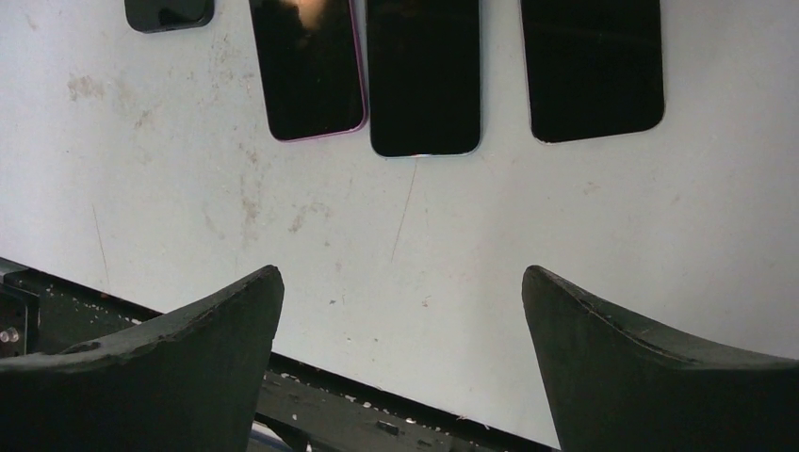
Is the black phone near [592, 38] on the gripper's line, within 5 cm?
Nope
Project the fingertip-to-black phone near [592, 38] vector onto the approach axis: how long is it? Measure in cm. Just the number.
13.9
